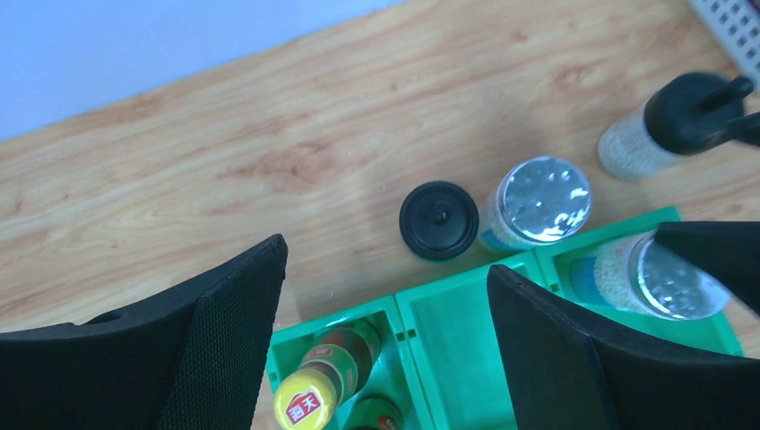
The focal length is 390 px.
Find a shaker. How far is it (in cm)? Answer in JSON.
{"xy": [689, 118], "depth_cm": 28.9}
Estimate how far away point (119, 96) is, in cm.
45.1
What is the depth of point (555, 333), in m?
0.094
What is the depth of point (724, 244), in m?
0.154
